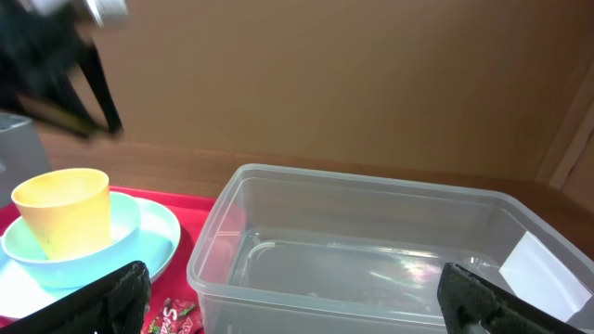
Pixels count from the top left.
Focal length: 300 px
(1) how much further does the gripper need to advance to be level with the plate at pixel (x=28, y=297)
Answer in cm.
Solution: 12.8 cm.
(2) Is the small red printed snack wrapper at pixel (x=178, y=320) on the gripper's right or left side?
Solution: Left.
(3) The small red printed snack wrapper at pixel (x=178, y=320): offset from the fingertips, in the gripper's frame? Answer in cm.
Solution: 10.2 cm to the left; 16.0 cm down; 10.9 cm forward.
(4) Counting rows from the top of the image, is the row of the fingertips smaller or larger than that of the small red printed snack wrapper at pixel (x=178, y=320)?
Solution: Smaller.
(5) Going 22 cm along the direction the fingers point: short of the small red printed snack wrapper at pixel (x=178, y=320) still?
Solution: No.
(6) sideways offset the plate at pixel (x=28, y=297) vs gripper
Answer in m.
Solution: 0.248 m to the left.
